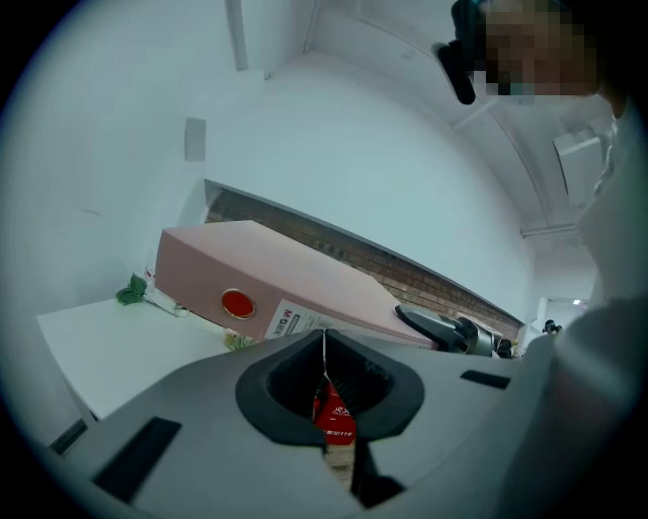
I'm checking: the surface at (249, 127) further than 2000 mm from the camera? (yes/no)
No.
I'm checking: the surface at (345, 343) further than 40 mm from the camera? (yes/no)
Yes.
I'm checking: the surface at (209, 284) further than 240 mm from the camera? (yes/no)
No.
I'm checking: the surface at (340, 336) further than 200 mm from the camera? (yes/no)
No.
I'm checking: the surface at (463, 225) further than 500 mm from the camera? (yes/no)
Yes.
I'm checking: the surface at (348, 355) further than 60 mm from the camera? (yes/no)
Yes.
